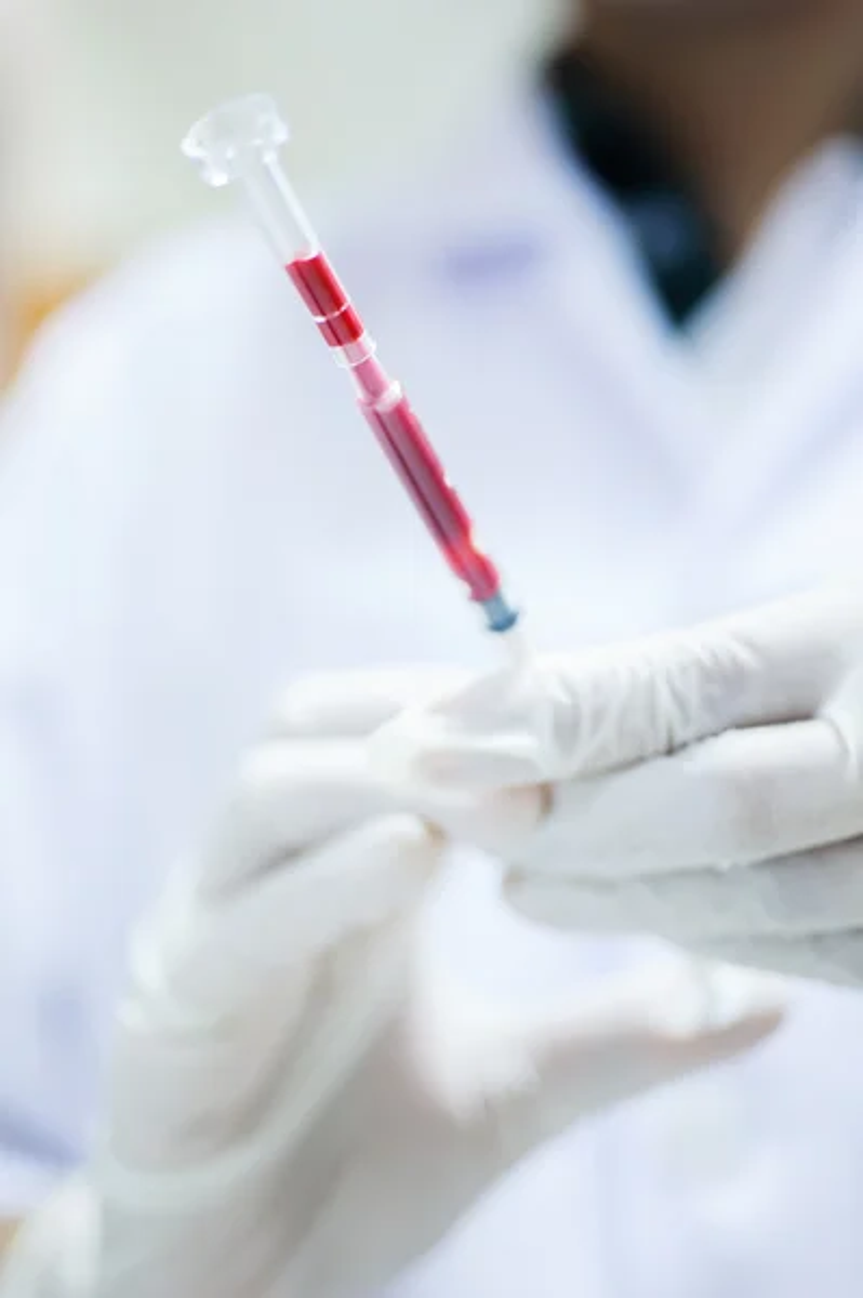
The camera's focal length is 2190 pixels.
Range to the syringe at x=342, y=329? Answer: 39.0 centimetres
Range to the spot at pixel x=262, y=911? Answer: 43.8 centimetres
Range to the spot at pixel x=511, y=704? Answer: 41.4 centimetres
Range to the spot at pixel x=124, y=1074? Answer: 47.0 centimetres
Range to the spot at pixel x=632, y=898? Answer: 42.6 centimetres
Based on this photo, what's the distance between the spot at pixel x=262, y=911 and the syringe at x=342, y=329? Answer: 12.1 centimetres
